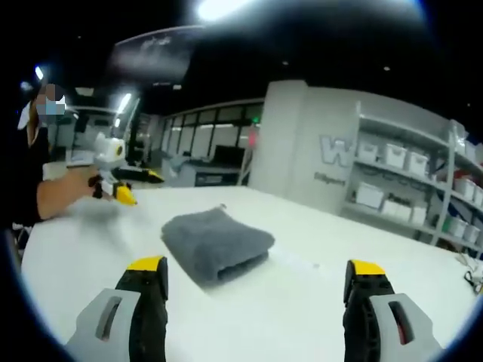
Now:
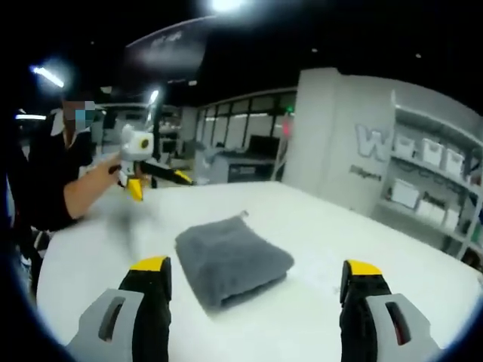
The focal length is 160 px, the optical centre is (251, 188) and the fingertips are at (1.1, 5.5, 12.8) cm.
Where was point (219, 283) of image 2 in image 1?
[214, 256]
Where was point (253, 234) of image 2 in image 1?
[235, 221]
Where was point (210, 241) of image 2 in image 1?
[196, 229]
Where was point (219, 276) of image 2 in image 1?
[213, 251]
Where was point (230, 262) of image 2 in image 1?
[220, 240]
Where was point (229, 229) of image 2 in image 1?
[212, 219]
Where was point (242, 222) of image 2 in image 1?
[223, 212]
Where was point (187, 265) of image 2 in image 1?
[177, 249]
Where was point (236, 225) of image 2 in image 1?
[218, 215]
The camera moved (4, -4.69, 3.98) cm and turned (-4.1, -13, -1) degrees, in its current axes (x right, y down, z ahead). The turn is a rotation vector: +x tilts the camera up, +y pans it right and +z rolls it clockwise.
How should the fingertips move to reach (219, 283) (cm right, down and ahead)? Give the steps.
Same point in image 1: (214, 256)
Lens distortion: too large to triangulate
Depth by eye ≈ 19.5 cm
Right of the camera ≈ -4.6 cm
Down from the camera ≈ 13.4 cm
From the fingertips = (right, down, depth) - fingertips = (-4.6, 13.4, 19.5) - (1.1, 5.5, 12.8) = (-5.7, 7.9, 6.7) cm
Is that point where the fingertips would close? no
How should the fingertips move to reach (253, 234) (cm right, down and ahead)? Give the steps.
Same point in image 1: (235, 221)
Lens distortion: small
Without the rotation = (235, 221) rotated by (4.1, 13, 1) degrees = (271, 209)
Disparity in y = 209 - 234 = -25 px
Pixels from centre = 209 - 188 = 21 px
Depth = (focal length · move down - pixels from centre · move ahead) / disparity = (160 · (-4.69) - 21 · 3.98) / (-25) = (-750.4 - 83.58) / (-25) = -833.98 / (-25) = 33.4 cm
Right of the camera ≈ 0.4 cm
Down from the camera ≈ 9.8 cm
From the fingertips = (right, down, depth) - fingertips = (0.4, 9.8, 33.4) - (1.1, 5.5, 12.8) = (-0.7, 4.3, 20.6) cm
Is that point where the fingertips would close? no
